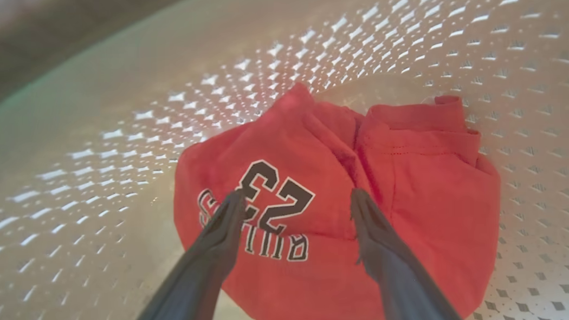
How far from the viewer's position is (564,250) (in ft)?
0.415

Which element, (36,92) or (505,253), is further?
(36,92)

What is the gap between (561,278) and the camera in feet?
0.427

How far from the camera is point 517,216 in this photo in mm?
148

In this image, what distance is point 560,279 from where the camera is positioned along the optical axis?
13.1cm

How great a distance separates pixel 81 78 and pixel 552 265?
0.324m

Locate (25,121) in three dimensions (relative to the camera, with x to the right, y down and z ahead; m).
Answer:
(-0.181, -0.027, 0.192)

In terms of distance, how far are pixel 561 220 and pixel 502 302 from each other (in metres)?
0.076

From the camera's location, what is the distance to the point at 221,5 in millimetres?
195

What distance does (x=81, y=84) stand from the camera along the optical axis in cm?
19.2

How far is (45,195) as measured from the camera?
0.375 feet

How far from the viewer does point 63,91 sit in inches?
7.62

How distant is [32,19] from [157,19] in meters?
0.083

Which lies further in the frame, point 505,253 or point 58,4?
point 58,4

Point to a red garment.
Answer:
[428,194]

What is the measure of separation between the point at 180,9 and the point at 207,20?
20 mm

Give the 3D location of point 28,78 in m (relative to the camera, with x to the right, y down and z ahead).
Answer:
(-0.177, -0.056, 0.191)
